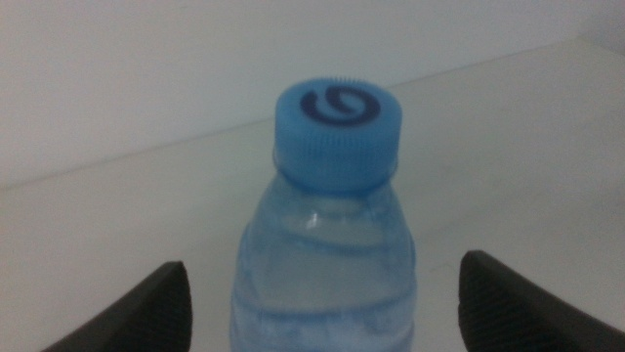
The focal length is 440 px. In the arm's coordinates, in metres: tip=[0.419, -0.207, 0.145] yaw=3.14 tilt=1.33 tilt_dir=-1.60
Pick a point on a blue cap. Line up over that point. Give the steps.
Blue cap: at (361, 126)
Where the gripper would land: below the picture
Error right in the picture ≈ 0.055 m
Error up in the picture ≈ 0.300 m
Picture right, in the arm's axes = (cos(yaw), sin(yaw)) = (cos(3.14), sin(3.14)) = (-1.000, 0.002)
Picture up, in the arm's axes = (-sin(yaw), cos(yaw)) = (-0.002, -1.000)
Move = error right × picture right + error up × picture up = 0.055 × (-1.000, 0.002) + 0.300 × (-0.002, -1.000) = (-0.056, -0.300) m
Target = tip + move = (0.419, -0.207) + (-0.056, -0.300) = (0.363, -0.507) m
Distance to move = √((-0.056)² + (-0.300)²) = 0.305 m
Already lined up (within 0.02 m)? 0.305 ≥ 0.02, so no
